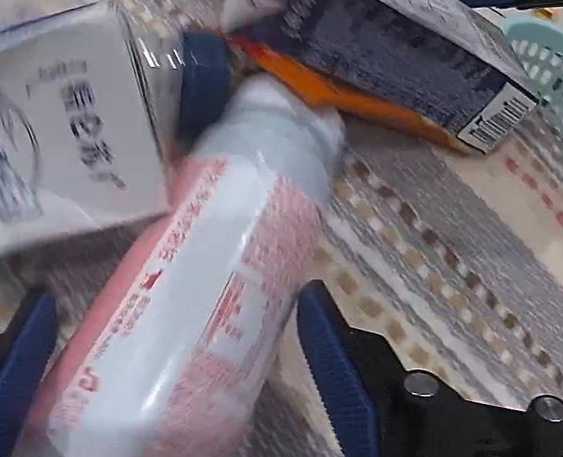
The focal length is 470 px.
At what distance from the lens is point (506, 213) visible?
19.2 centimetres

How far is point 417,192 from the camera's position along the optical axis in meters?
0.18

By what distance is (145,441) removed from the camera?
0.259 feet

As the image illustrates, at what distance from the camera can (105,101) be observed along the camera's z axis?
3.57 inches

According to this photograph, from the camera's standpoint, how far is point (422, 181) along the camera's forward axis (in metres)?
0.19

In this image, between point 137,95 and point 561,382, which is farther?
point 561,382

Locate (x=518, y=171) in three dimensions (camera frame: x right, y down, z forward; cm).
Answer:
(11.4, -2.3, 20.4)

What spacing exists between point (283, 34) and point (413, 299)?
0.325 feet

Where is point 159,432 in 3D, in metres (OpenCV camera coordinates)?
(-0.021, 0.038, 0.081)

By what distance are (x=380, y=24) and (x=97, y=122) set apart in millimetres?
96

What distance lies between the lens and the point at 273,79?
0.450 ft

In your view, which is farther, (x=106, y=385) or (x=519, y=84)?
(x=519, y=84)

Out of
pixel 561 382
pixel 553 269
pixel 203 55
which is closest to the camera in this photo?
pixel 203 55

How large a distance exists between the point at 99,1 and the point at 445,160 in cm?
17.3

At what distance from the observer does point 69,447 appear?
0.246 feet

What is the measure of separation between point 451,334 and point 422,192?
5.8cm

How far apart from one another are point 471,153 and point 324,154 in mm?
100

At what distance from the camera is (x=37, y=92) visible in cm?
8.4

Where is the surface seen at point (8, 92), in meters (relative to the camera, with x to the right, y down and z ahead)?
(-0.054, -0.027, 0.081)

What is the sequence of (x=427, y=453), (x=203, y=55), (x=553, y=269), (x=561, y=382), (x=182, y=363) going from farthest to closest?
1. (x=553, y=269)
2. (x=561, y=382)
3. (x=203, y=55)
4. (x=182, y=363)
5. (x=427, y=453)

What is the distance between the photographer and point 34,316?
0.294ft

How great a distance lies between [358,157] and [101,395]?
0.14 m

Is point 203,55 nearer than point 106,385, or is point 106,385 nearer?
point 106,385
